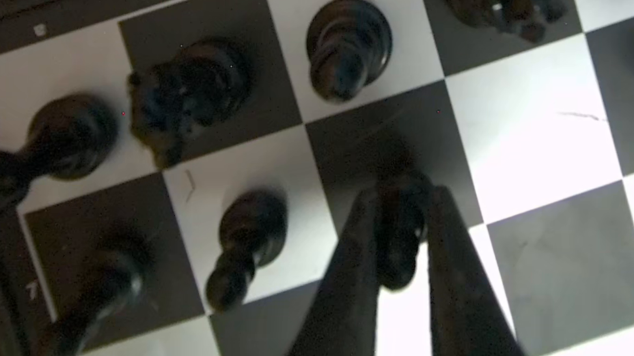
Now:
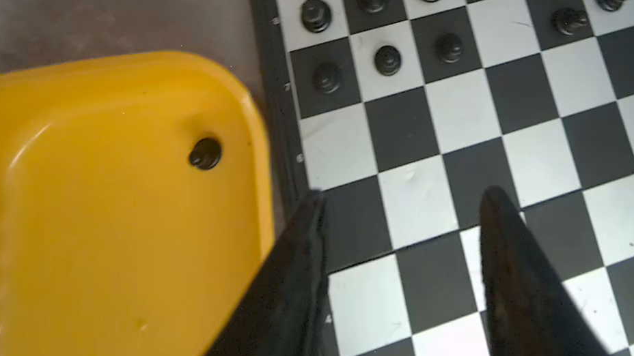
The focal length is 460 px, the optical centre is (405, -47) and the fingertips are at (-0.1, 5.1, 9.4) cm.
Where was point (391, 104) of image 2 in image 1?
[269, 316]
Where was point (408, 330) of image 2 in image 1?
out of view
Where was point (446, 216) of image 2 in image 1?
out of view
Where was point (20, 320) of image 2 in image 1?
out of view
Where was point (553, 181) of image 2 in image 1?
out of view
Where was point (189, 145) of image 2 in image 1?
out of view
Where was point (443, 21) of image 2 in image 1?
[388, 121]
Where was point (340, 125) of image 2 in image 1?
out of view
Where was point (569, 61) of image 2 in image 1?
out of view
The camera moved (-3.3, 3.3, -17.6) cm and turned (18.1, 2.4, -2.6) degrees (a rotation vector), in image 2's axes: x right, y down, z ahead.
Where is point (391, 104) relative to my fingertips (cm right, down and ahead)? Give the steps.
Match in image 1: (269, 316)
Lens distortion: small
Corrected for the turn = (269, 316) rotated by (-18.1, -2.4, 2.6) degrees = (157, 645)
Disparity in y = 645 - 104 = 541 px
Pixels from centre = 645 - (-47) = 692 px
Depth = (focal length * move down - pixels from centre * move ahead) / disparity = (460 * 3.3 - 692 * (-17.6)) / 541 = (1518 - (-12179.2)) / 541 = 13697.2 / 541 = 25.3 cm
Right of the camera: about -0.8 cm
Down from the camera: about 7.8 cm
From the fingertips = (right, down, depth) - fingertips = (-0.8, 7.8, 25.3) - (-0.1, 5.1, 9.4) = (-0.7, 2.7, 15.9) cm
Between the fingers? no
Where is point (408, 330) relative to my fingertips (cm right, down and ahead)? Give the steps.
Match in image 1: out of view, so can't triangulate
Depth by eye: about 23.1 cm
Right of the camera: about 0.2 cm
Down from the camera: about 17.8 cm
From the fingertips = (right, down, depth) - fingertips = (0.2, 17.8, 23.1) - (-0.1, 5.1, 9.4) = (0.3, 12.7, 13.7) cm
Between the fingers? no
